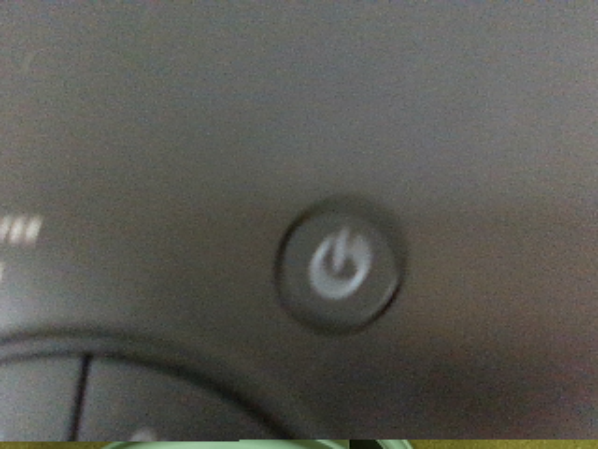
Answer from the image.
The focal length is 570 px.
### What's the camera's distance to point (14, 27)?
I'd say 0.067m.

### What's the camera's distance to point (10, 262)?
I'd say 0.059m.

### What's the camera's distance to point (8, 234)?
I'd say 0.060m.

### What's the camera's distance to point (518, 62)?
I'd say 0.061m.

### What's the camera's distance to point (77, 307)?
I'd say 0.057m.

